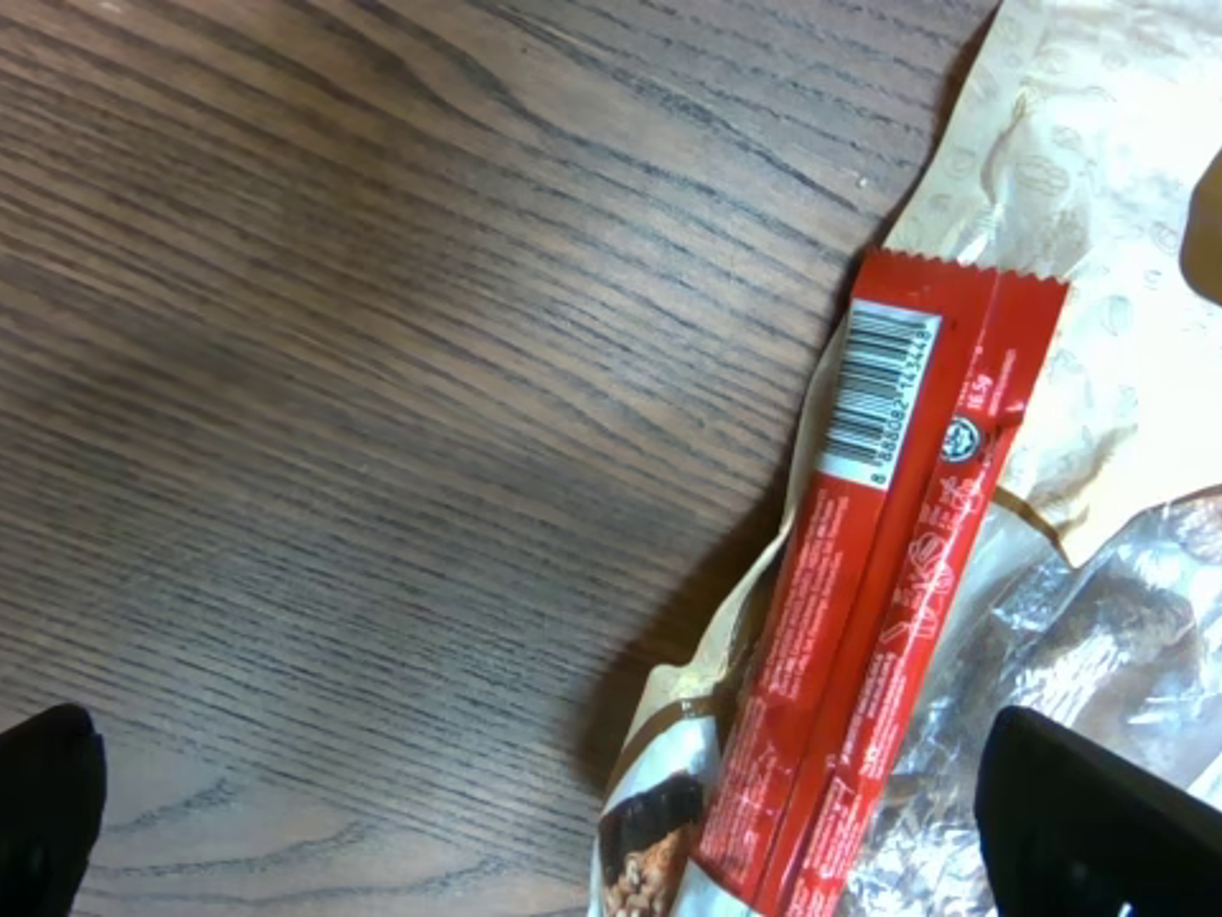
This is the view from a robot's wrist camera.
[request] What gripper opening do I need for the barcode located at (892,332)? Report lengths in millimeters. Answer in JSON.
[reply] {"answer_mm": 13}
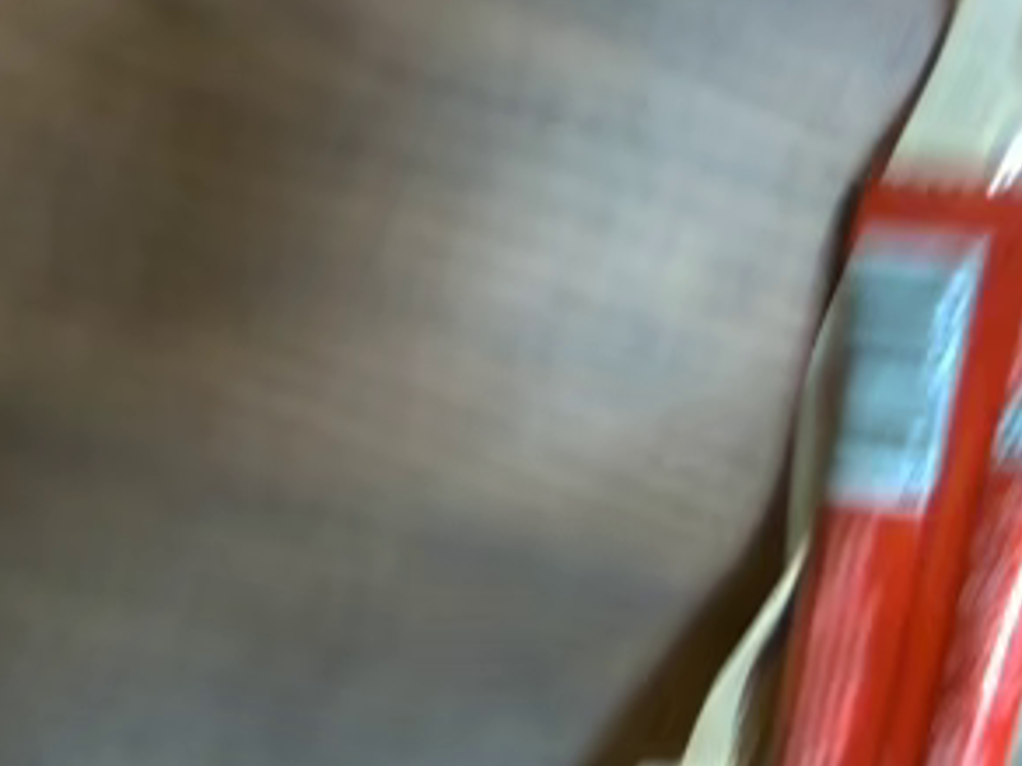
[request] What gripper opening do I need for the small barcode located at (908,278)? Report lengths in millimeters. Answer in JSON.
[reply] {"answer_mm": 14}
